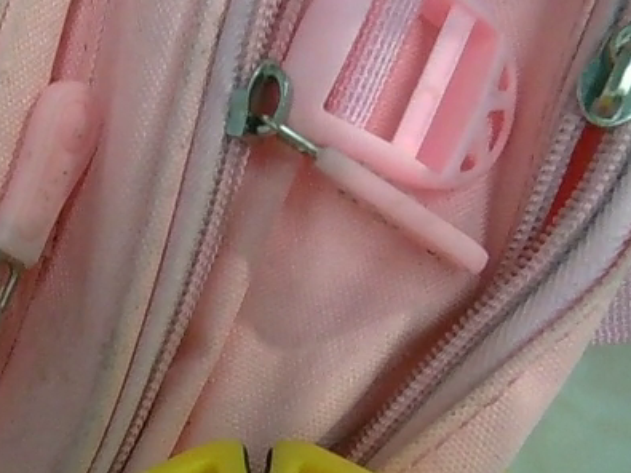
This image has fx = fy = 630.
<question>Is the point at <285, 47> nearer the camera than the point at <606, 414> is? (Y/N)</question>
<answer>Y</answer>
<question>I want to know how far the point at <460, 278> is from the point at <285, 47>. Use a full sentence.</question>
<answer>The point at <285, 47> lies at a distance from the point at <460, 278> of about 0.043 m.</answer>
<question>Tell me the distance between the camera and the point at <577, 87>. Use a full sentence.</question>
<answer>Measured from the camera, the point at <577, 87> is 0.094 m away.</answer>
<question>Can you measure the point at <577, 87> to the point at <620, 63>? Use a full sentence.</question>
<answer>The point at <577, 87> and the point at <620, 63> sit about 0.006 m from each other.</answer>
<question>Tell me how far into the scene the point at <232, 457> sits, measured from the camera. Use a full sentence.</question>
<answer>Along the camera's viewing axis, the point at <232, 457> is 0.083 m out.</answer>
